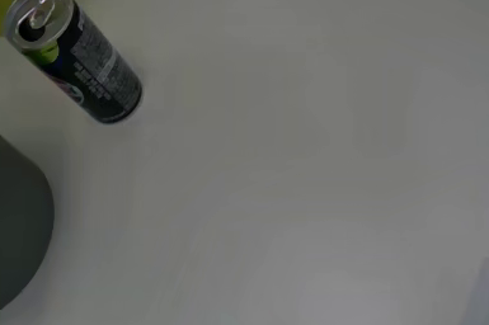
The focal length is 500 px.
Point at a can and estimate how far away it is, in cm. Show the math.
Position in the image: (51, 29)
Opposite edges: (51, 79), (99, 30)
Size in pixels = sqrt((99 - 51)**2 + (79 - 30)**2) = 69 px
Physical size ~ 4.9 cm
Depth = focal length * physical size / size in pixels = 500 * 4.9 / 69 = 35.5 cm
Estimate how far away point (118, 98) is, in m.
0.398
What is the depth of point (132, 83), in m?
0.407
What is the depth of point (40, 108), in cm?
44.6
